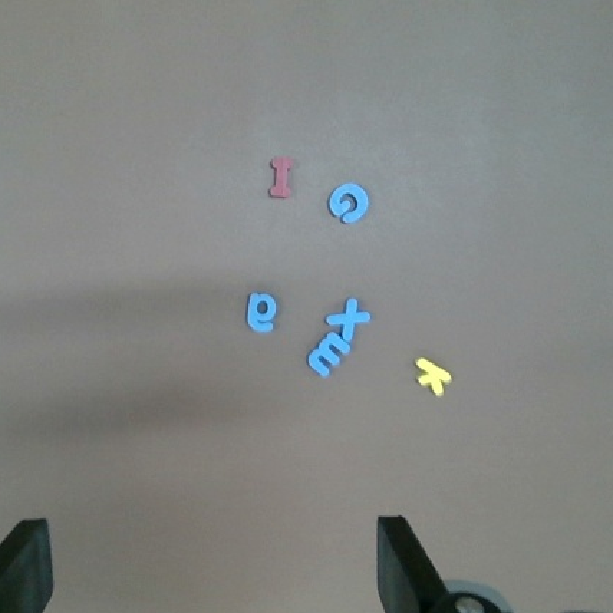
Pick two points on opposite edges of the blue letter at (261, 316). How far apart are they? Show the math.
True size ≈ 3.4 cm
Edges: (261, 293), (261, 332)
Size in the image = 332 − 293 = 39 px
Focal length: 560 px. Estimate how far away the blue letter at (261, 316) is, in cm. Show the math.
Distance = focal length × true size / size in the image = 560 × 3.4 / 39 = 48.8 cm
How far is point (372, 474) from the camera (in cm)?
51.9
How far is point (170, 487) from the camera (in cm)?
52.4
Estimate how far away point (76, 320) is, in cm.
49.9
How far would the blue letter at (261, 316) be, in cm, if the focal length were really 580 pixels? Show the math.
Distance = focal length × true size / size in the image = 580 × 3.4 / 39 = 50.6 cm
